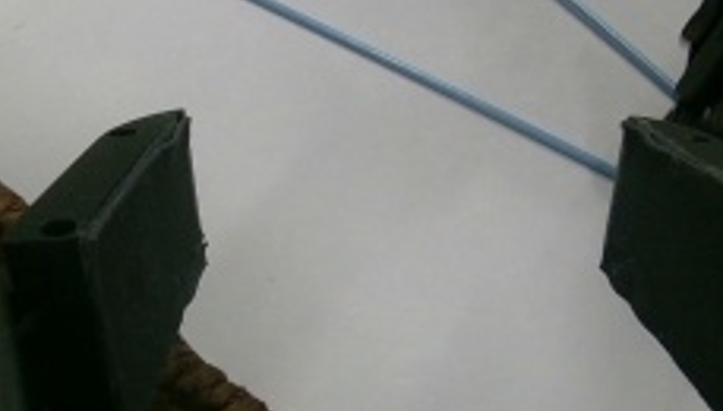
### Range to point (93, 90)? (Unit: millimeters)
291 millimetres

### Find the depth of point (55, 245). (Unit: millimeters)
75 millimetres

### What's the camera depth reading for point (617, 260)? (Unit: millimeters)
112 millimetres

